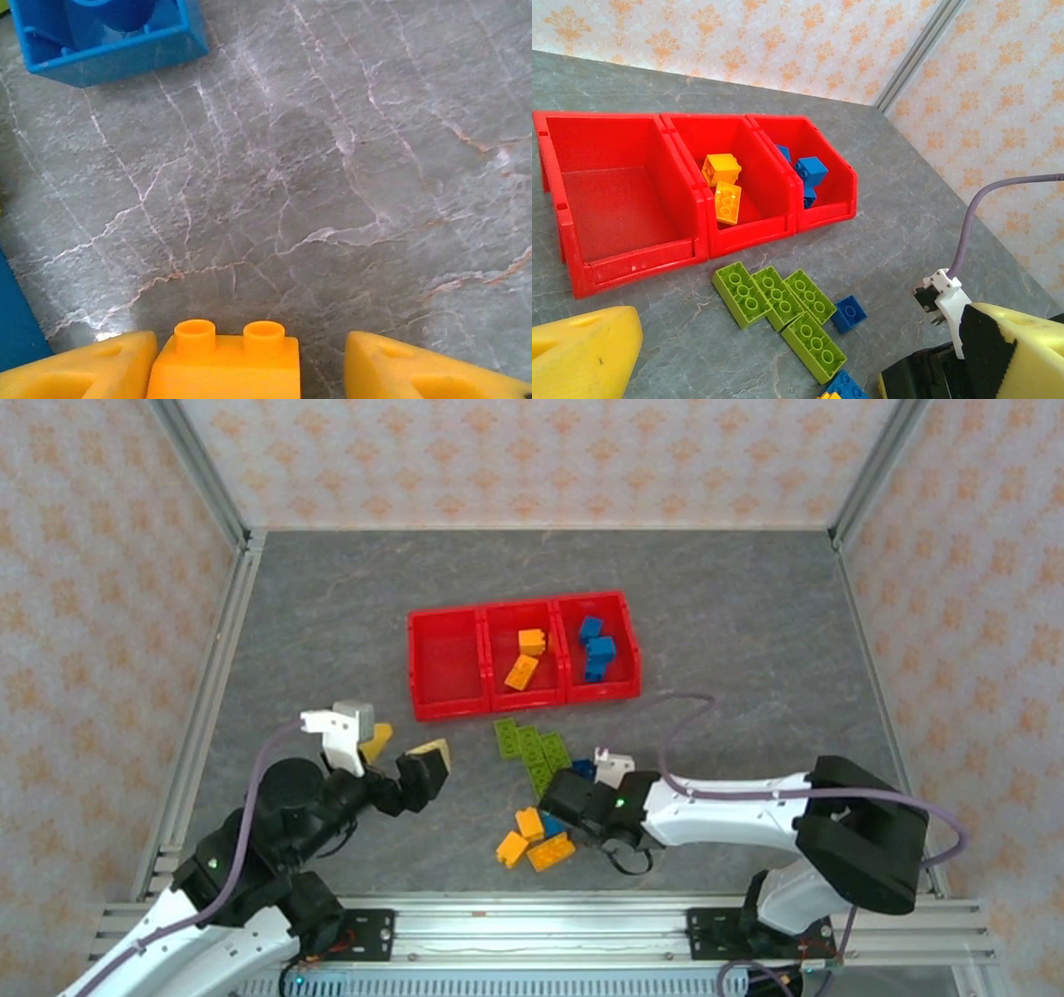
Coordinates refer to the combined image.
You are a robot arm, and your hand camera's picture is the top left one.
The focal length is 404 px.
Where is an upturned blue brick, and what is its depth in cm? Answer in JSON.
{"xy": [102, 7], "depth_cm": 7.4}
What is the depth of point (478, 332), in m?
0.094
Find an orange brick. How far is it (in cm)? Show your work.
Location: (219, 393)
Edge pixels: (149, 385), (300, 385)
Size in pixels = 300 - 149 = 151 px
True size ≈ 3.0 cm
Distance = focal length * true size / size in pixels = 404 * 3.0 / 151 = 8.0 cm
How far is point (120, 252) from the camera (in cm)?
10.0
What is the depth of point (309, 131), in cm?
9.3
